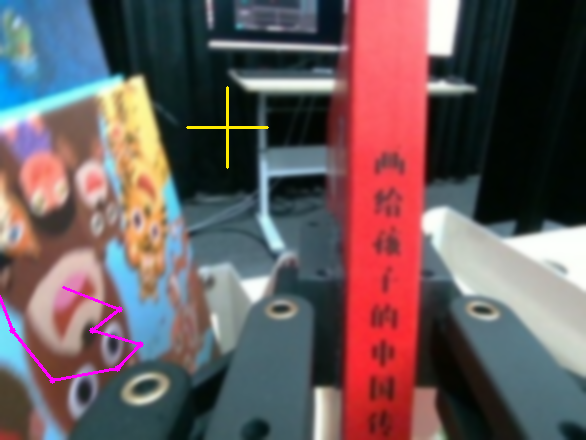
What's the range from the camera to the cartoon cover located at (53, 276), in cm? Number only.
9.8
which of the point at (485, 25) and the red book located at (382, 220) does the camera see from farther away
point at (485, 25)
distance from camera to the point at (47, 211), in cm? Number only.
9.9
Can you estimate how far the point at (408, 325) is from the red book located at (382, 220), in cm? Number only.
1.8
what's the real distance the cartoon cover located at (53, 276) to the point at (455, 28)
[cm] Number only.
215.2
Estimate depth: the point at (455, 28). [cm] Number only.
184.8
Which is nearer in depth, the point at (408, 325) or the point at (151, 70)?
point at (408, 325)
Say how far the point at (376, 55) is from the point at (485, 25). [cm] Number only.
271.7
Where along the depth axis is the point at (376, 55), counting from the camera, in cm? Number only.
6.2
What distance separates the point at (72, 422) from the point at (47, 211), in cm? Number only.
5.0
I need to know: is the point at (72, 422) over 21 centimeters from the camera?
No
